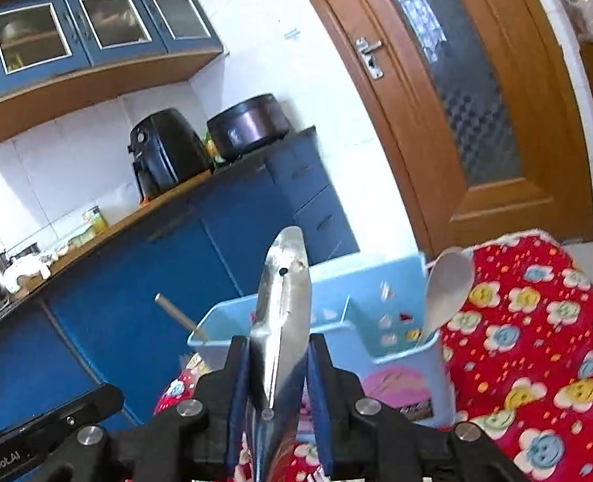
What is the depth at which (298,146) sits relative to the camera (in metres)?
1.34

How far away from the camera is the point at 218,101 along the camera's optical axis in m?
1.57

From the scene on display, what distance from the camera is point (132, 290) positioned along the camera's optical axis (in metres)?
0.68

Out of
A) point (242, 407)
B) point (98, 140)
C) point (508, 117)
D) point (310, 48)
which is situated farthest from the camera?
point (310, 48)

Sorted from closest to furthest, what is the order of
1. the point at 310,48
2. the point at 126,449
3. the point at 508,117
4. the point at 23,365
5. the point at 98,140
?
the point at 126,449 → the point at 23,365 → the point at 508,117 → the point at 98,140 → the point at 310,48

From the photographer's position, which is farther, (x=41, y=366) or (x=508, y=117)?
(x=508, y=117)

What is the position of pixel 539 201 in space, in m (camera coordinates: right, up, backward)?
(0.996, 0.174, -1.092)

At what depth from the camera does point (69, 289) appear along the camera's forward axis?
55.7 centimetres

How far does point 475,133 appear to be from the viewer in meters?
1.13

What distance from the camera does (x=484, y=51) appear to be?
0.95m

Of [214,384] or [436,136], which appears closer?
[214,384]

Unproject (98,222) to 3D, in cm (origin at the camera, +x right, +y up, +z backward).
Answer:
(-69.1, 7.5, -101.8)

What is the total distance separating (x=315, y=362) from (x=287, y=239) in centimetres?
5.6

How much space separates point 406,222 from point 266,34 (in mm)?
1060

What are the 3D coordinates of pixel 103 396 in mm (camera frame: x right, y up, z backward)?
(-115, -92, -160)

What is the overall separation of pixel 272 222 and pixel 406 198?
2.070ft

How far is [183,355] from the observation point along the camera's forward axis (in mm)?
754

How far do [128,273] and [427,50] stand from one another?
125.1cm

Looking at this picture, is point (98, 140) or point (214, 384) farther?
point (98, 140)

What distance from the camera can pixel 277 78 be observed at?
4.533 ft

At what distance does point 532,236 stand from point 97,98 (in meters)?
1.45

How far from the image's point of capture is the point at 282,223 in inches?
45.77

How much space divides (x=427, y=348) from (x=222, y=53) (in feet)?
5.34
